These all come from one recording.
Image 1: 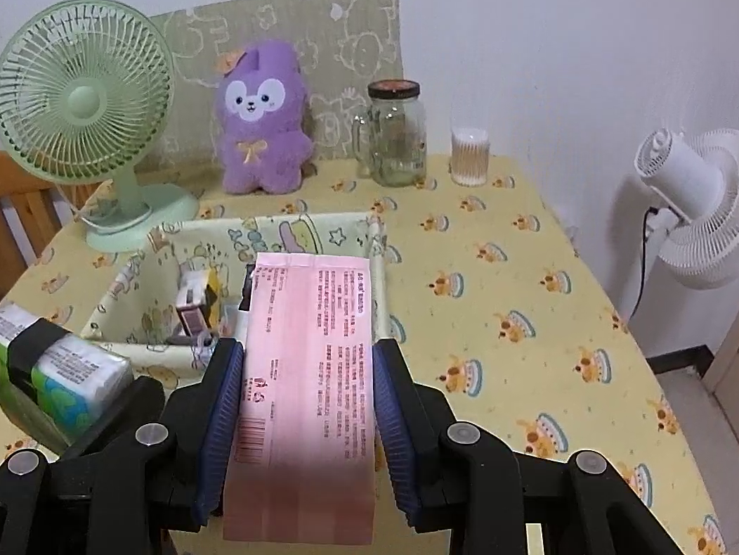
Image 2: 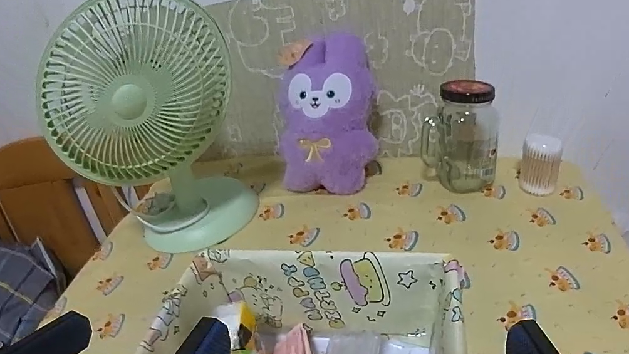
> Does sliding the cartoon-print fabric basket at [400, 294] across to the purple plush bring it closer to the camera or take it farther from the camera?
Farther.
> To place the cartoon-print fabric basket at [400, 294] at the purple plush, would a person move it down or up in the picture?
Up.
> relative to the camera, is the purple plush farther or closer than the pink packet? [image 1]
Farther.
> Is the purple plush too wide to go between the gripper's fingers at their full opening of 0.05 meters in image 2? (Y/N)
Y.
